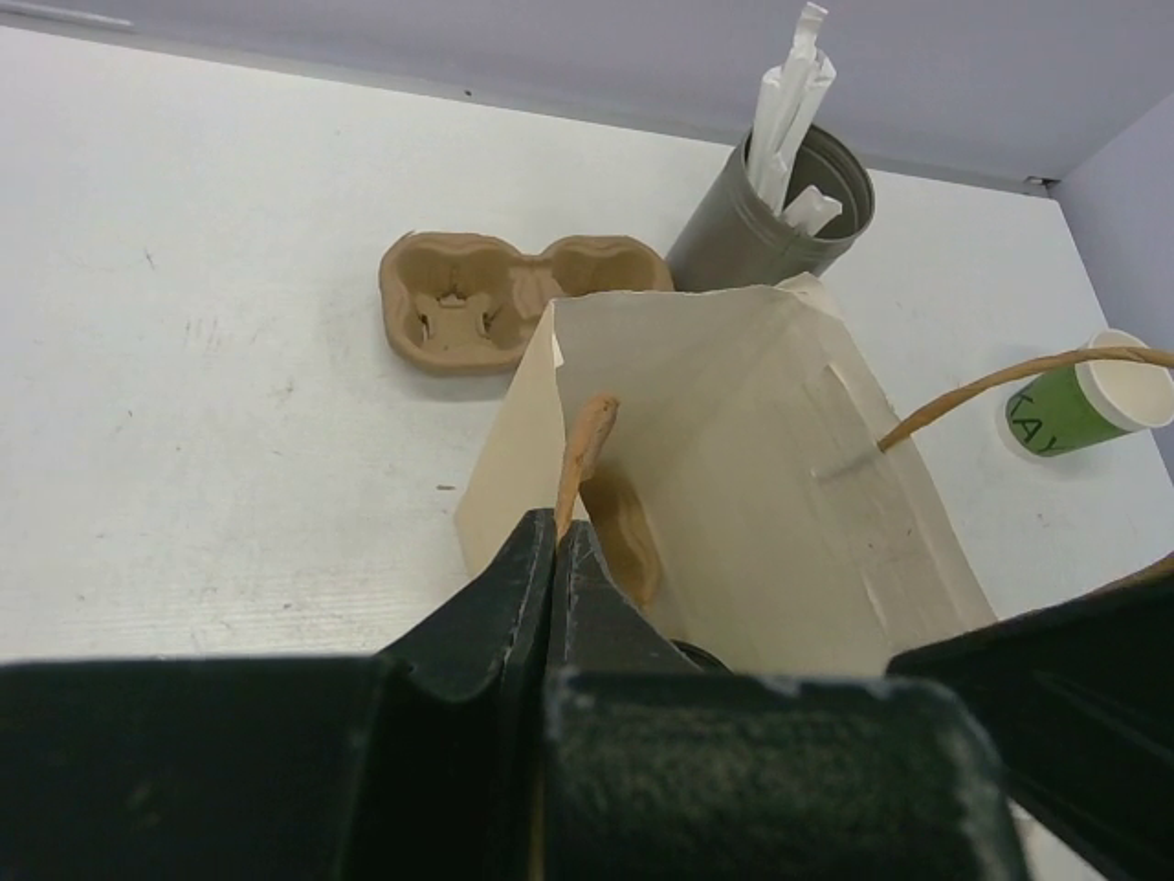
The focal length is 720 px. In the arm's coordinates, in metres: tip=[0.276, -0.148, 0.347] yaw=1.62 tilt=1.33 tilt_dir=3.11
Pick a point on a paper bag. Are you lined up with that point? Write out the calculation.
Paper bag: pixel (809, 549)
Going straight down, the gripper lands at: (412, 693)
Gap right in the picture ≈ 0.155 m
Gap up in the picture ≈ 0.050 m
Picture right, in the arm's axes = (cos(yaw), sin(yaw)) = (cos(1.62), sin(1.62)) = (-0.049, 0.999)
Picture up, in the arm's axes = (-sin(yaw), cos(yaw)) = (-0.999, -0.049)
Move = gap right × picture right + gap up × picture up = 0.155 × (-0.049, 0.999) + 0.050 × (-0.999, -0.049) = (-0.058, 0.152) m
Target = tip + move = (0.276, -0.148) + (-0.058, 0.152) = (0.218, 0.004) m
Distance to move = √((-0.058)² + 0.152²) = 0.163 m
Lined up (within 0.02 m)? 0.163 ≥ 0.02, so no
